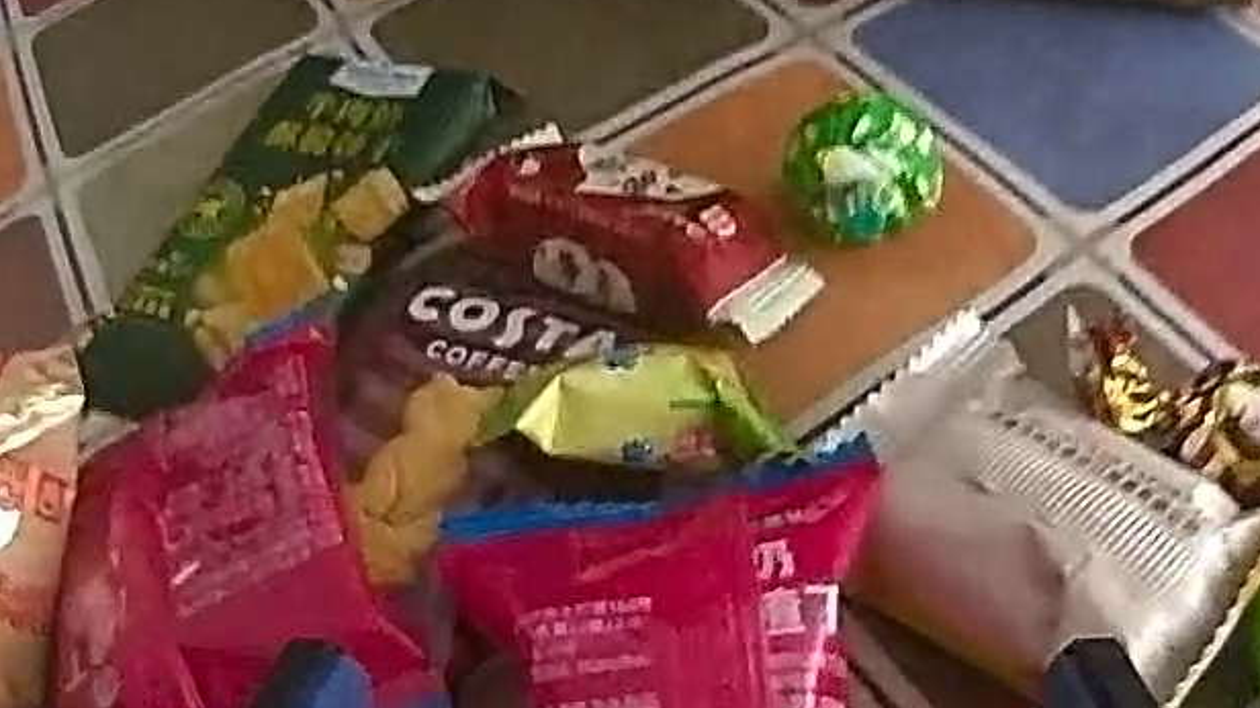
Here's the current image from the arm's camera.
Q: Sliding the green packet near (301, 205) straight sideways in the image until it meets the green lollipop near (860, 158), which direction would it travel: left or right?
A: right
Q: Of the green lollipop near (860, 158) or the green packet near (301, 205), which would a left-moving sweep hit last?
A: the green packet
